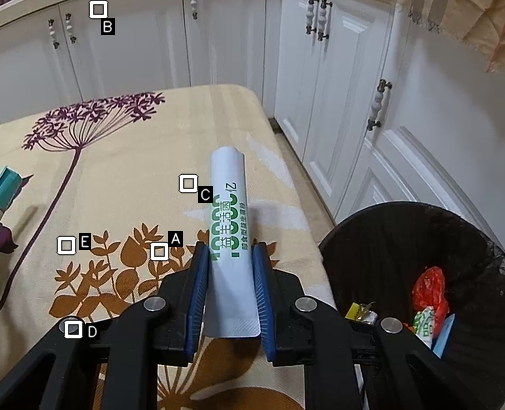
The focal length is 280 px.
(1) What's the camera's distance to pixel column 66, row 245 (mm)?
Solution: 155 mm
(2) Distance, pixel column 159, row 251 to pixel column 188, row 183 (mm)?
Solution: 58 mm
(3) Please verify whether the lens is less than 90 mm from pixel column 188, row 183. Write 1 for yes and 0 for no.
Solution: 0
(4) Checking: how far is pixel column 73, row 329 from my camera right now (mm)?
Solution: 62 mm
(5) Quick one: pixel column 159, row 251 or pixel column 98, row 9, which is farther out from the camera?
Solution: pixel column 98, row 9
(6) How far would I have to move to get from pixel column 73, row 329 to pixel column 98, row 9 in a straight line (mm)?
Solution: 1008 mm
